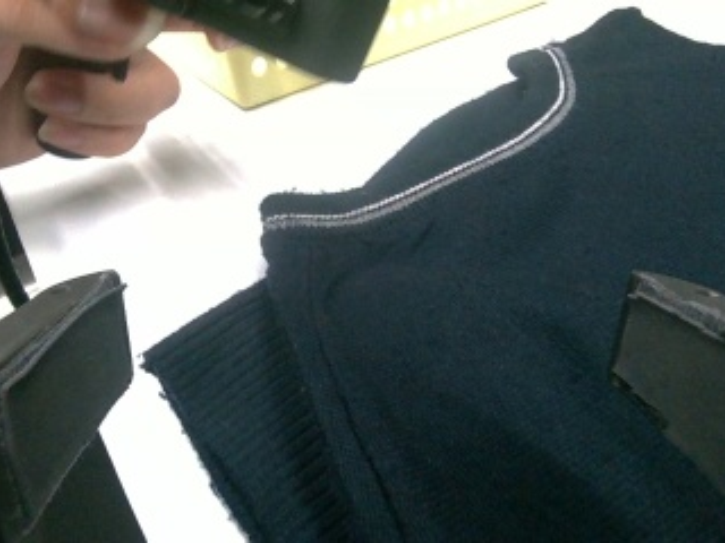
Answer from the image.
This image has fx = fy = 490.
which nearer the surface at (46, 268) vs the surface at (89, 69) = The surface at (89, 69).
which nearer the surface at (91, 471) vs the garment at (553, 281) = The surface at (91, 471).
which nearer the surface at (644, 93) vs the surface at (408, 462) = The surface at (408, 462).
range to the surface at (599, 512) = 111mm.
spatial distance the surface at (91, 471) to the garment at (553, 281) = 144mm.
